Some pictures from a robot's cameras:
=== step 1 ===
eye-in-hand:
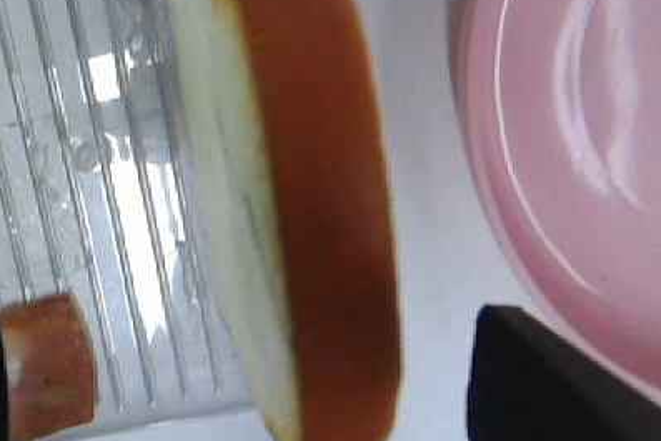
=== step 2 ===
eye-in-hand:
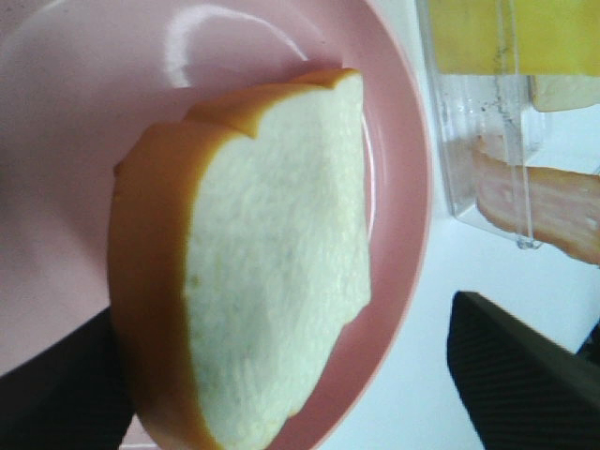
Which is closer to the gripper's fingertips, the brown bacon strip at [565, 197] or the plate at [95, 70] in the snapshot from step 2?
plate

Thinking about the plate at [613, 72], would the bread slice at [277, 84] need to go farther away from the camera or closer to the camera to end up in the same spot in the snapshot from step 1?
farther

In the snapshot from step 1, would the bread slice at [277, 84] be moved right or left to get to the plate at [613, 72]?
right

